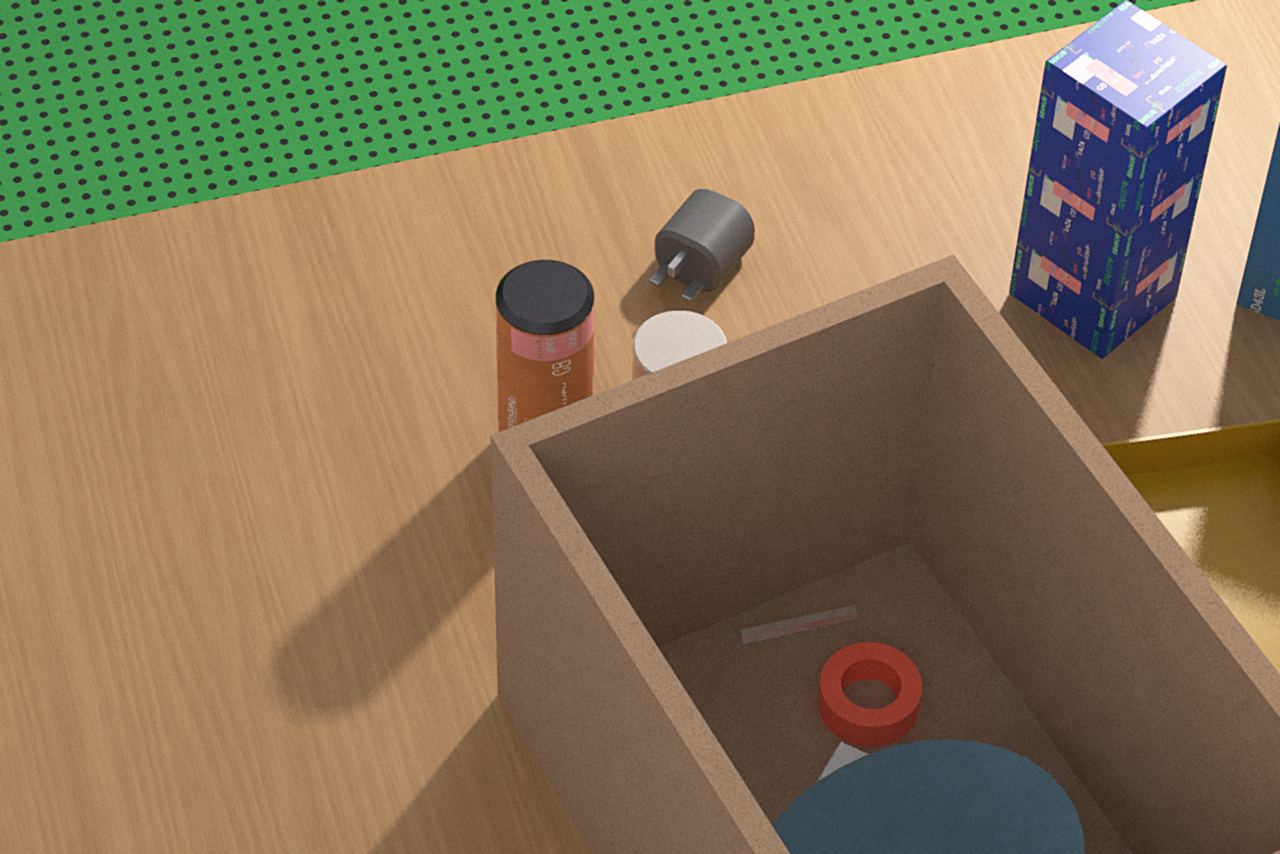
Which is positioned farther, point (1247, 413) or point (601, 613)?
point (1247, 413)

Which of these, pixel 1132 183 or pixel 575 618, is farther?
pixel 1132 183

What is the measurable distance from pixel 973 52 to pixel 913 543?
0.395 meters

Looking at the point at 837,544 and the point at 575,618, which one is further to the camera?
the point at 837,544

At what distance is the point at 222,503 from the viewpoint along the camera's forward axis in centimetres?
184.4

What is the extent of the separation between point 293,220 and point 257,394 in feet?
0.444

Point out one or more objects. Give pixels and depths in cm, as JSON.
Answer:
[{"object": "box", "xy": [1114, 177], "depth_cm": 181.5}]

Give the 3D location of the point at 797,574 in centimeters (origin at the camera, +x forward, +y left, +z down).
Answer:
(179.9, -8.5, 8.0)

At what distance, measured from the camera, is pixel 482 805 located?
5.650 feet

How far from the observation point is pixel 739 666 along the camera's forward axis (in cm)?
177.7

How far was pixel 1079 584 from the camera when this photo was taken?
1647 mm

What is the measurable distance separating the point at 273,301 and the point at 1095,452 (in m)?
0.559

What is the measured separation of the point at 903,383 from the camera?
67.42 inches

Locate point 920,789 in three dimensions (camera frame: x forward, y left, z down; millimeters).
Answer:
(1669, -141, 182)

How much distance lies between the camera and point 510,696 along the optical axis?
68.60 inches

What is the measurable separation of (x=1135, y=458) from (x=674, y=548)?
29.4cm

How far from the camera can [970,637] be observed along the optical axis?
5.877 feet

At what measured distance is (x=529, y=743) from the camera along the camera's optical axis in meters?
1.742
